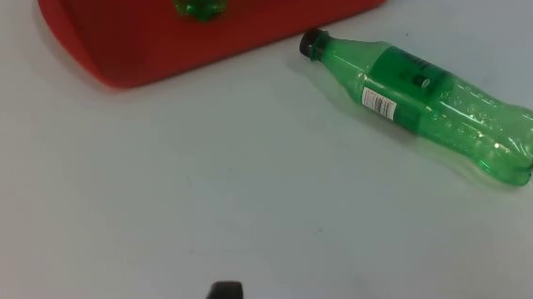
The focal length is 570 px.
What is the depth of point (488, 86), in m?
0.571
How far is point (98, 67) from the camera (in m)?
0.558
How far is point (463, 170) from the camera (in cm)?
50.4
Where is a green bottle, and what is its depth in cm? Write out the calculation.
Pixel: (505, 138)
Endpoints: (406, 129), (439, 69)
Span in the image = sqrt((439 - 406)^2 + (129 - 69)^2) = 68 px
Real span: about 5.9 cm
Distance = focal length * real span / span in the image = 570 * 5.9 / 68 = 49.5 cm
